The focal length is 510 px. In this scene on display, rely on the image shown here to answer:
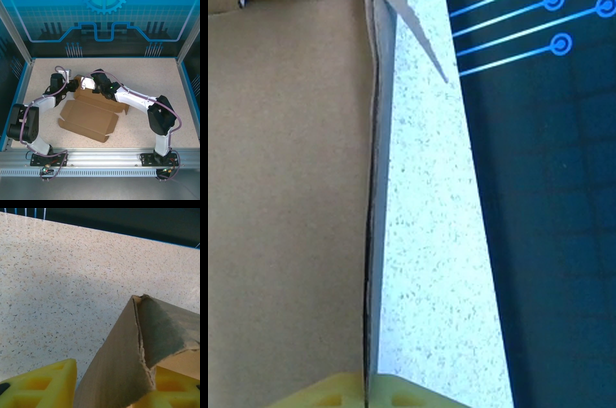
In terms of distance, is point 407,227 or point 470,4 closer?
point 407,227

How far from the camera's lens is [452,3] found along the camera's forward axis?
0.479m

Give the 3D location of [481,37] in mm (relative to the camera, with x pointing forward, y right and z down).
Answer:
(469, 62, -150)

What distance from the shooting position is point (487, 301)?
467mm

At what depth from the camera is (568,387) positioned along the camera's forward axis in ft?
1.574

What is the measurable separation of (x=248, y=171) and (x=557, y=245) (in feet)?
1.156

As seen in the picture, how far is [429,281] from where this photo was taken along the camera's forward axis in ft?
1.316

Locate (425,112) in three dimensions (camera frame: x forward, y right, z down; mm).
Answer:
(418, 10, -75)

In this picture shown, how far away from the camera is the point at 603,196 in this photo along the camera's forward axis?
435 mm

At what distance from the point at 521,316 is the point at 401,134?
8.75 inches

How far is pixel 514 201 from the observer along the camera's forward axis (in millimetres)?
480

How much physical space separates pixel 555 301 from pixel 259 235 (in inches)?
14.50

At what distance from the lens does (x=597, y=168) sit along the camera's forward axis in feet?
1.422

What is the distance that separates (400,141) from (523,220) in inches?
6.17

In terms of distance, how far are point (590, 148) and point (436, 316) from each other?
0.188m

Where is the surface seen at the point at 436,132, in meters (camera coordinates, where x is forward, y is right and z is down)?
(0.427, 0.020, -0.059)

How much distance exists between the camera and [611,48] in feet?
1.352

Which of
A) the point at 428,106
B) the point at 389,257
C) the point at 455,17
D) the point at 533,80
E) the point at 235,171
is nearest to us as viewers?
the point at 235,171

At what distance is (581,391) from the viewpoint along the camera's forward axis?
18.63 inches

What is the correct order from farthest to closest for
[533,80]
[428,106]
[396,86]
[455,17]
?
[455,17], [533,80], [428,106], [396,86]

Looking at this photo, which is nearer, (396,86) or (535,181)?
(396,86)

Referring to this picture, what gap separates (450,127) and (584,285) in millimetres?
180

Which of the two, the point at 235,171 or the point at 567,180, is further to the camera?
the point at 567,180
